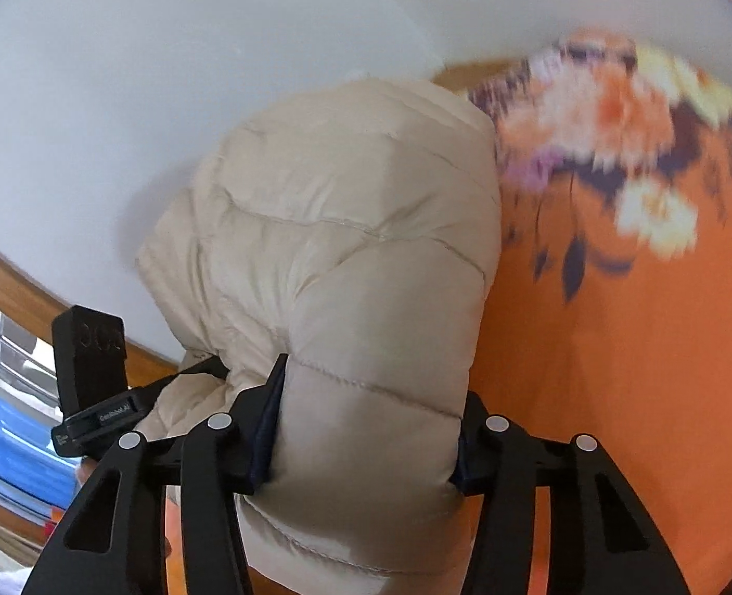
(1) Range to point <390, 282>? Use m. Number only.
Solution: 0.095
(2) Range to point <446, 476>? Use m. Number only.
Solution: 0.075
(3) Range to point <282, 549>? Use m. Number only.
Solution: 0.069
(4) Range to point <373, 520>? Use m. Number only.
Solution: 0.070
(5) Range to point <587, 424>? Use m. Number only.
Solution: 0.145
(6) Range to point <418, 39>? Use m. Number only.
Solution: 0.411
